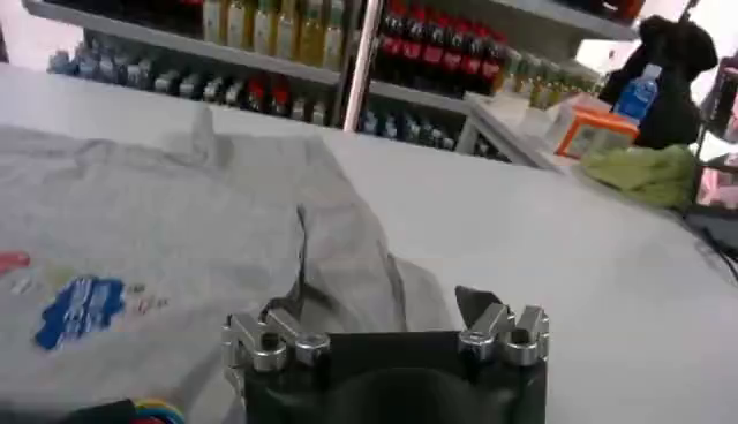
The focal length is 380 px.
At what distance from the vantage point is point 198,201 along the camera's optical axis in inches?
12.73

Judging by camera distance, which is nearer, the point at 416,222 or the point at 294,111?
the point at 416,222

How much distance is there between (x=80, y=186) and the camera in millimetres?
300

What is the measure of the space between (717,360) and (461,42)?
1.167 metres

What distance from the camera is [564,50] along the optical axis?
1625mm

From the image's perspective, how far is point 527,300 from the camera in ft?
1.052

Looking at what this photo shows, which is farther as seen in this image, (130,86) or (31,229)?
(130,86)

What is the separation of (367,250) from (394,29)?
3.570 ft

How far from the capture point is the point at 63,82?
1.522 ft

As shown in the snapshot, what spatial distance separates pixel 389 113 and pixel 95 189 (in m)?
1.292

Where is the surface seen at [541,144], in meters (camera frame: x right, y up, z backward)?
(0.362, 0.162, -0.822)

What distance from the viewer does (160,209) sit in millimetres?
301

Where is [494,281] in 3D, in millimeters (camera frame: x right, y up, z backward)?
(105, -54, -332)

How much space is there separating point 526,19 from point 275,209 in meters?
1.597

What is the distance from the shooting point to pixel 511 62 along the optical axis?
1.294 m

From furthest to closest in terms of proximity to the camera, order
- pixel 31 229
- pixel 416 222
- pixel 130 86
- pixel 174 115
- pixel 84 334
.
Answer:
1. pixel 130 86
2. pixel 174 115
3. pixel 416 222
4. pixel 31 229
5. pixel 84 334

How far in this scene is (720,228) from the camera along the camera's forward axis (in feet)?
1.897
